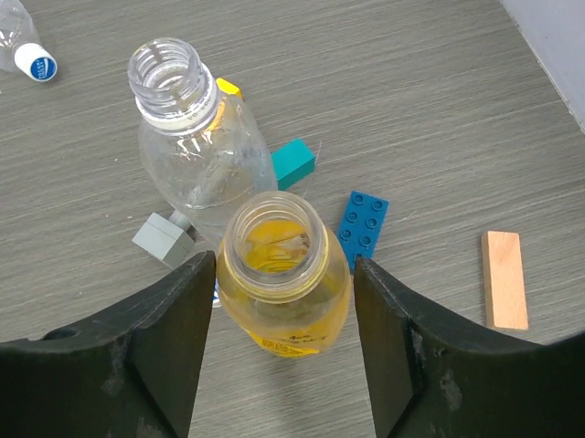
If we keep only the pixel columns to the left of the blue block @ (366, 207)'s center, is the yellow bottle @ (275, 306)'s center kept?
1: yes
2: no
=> 1
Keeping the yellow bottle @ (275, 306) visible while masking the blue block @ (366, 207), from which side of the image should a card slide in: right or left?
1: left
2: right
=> 2
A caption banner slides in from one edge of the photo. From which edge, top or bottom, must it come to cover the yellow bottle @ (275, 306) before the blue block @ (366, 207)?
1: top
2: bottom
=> 2
